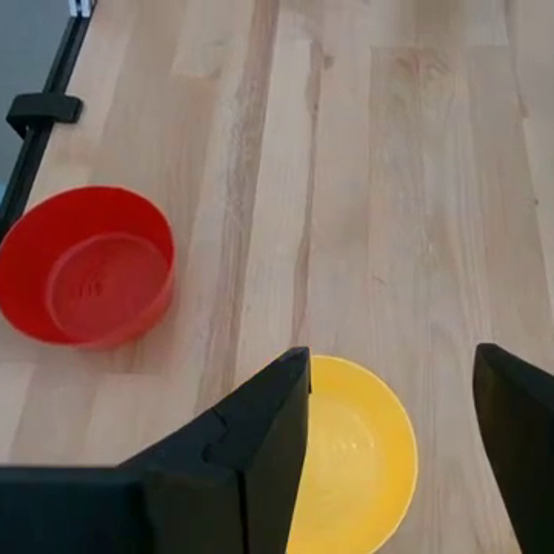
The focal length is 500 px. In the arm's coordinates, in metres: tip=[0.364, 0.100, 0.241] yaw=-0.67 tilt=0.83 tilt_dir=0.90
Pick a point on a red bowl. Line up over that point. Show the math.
Red bowl: at (85, 266)
Going straight down, the gripper lands at: (356, 476)
Offset right in the picture ≈ -0.206 m
Offset up in the picture ≈ 0.148 m
Picture right, in the arm's axes = (cos(yaw), sin(yaw)) = (cos(-0.67), sin(-0.67)) = (0.784, -0.621)
Picture up, in the arm's axes = (-sin(yaw), cos(yaw)) = (0.621, 0.784)
Move = offset right × picture right + offset up × picture up = -0.206 × (0.784, -0.621) + 0.148 × (0.621, 0.784) = (-0.070, 0.244) m
Target = tip + move = (0.364, 0.100) + (-0.070, 0.244) = (0.294, 0.344) m
Distance to move = √((-0.070)² + 0.244²) = 0.254 m
Already lined up (within 0.02 m)? 0.254 ≥ 0.02, so no
